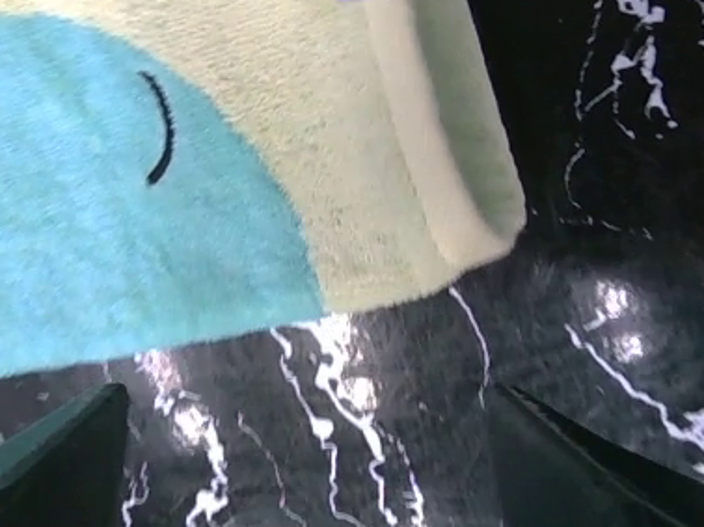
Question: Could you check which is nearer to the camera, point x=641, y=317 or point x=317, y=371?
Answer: point x=641, y=317

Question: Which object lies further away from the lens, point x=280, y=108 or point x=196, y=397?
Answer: point x=196, y=397

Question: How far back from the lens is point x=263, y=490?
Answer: 23.8 centimeters

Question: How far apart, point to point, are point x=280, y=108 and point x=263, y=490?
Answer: 12.8 centimeters

